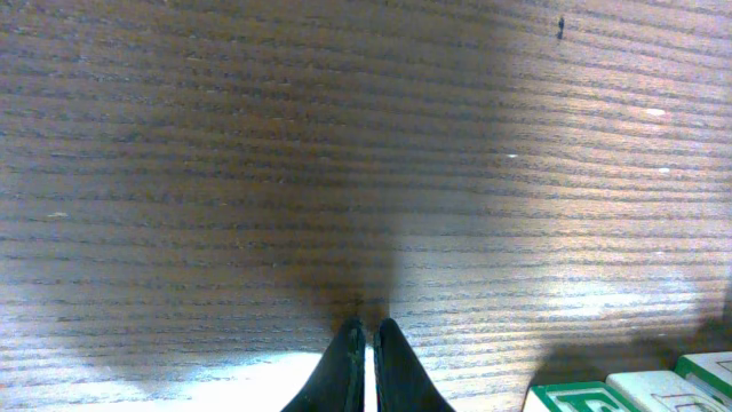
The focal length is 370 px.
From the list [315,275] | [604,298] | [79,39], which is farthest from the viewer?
[604,298]

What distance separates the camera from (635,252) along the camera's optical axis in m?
0.11

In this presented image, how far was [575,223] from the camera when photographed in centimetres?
10.3

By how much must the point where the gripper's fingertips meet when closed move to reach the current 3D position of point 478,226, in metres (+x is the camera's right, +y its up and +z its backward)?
(0.029, 0.029, -0.001)

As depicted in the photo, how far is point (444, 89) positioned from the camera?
8.4 cm

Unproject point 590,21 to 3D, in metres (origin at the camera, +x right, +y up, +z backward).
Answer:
(0.053, 0.045, -0.088)

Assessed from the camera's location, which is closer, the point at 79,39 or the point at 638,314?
the point at 79,39

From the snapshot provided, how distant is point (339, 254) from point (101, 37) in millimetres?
64

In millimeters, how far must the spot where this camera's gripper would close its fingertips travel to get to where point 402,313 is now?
12

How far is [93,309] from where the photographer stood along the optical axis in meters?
0.08

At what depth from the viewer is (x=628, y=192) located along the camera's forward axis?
10.4 cm

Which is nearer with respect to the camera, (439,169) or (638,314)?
(439,169)

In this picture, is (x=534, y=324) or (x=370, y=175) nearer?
(x=370, y=175)

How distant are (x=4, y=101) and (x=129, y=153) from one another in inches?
0.84

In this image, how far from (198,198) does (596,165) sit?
0.10 meters

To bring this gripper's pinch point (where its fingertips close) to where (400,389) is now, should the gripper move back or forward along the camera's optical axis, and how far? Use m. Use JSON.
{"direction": "back", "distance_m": 0.035}

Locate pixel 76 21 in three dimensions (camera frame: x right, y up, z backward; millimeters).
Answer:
(-53, 33, -66)

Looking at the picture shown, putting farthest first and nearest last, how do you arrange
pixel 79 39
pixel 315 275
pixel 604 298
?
1. pixel 604 298
2. pixel 315 275
3. pixel 79 39

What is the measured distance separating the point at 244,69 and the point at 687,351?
0.545 ft

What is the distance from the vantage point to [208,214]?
8.0 centimetres

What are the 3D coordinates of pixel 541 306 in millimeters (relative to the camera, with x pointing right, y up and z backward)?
(50, -29, -108)

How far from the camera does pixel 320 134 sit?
0.266 feet

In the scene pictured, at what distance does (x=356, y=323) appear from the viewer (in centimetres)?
9.0

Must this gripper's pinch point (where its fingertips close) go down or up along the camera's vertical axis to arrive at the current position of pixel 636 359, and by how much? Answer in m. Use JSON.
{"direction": "down", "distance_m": 0.018}

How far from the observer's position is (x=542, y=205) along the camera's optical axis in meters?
0.10

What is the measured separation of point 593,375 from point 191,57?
14.5 cm
